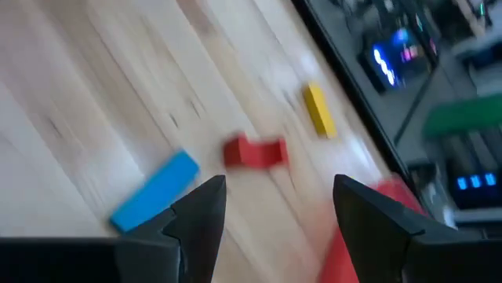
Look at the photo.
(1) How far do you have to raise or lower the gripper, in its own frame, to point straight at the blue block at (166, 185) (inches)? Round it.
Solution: 2 in down
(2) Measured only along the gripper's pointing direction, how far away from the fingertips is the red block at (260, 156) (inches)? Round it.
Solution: 6 in
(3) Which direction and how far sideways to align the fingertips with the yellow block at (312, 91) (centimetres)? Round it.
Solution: 7 cm right
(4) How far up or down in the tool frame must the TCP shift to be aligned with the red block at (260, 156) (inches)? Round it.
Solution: 2 in down
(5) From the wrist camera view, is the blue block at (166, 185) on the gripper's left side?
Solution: yep
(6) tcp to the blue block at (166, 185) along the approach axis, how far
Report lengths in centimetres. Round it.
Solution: 8 cm
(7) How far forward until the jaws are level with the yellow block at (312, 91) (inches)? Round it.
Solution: 11 in
